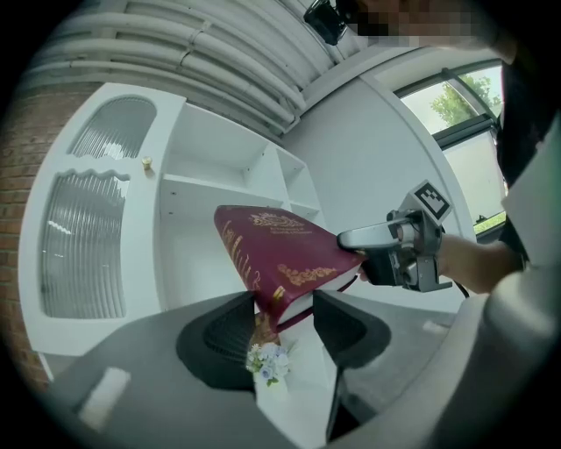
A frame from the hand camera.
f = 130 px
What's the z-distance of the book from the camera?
It's 13.0 centimetres away.
